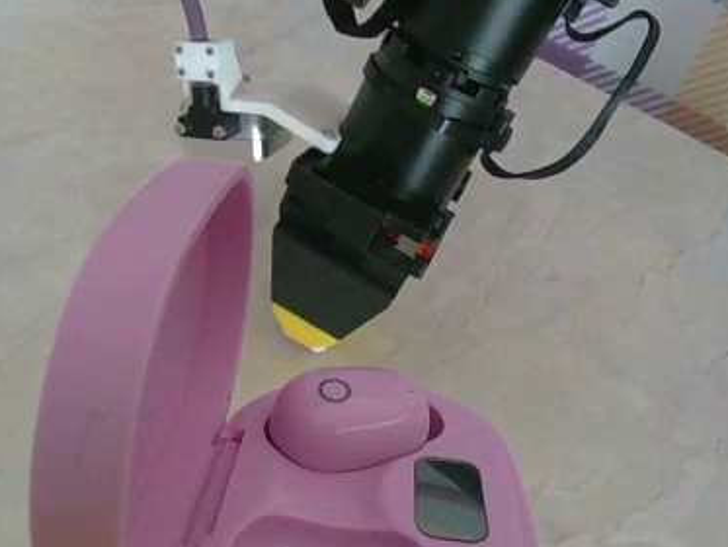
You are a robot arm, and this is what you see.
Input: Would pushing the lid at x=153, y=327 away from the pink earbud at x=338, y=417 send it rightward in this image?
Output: No
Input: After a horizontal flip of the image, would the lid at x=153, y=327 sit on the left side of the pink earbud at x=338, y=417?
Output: No
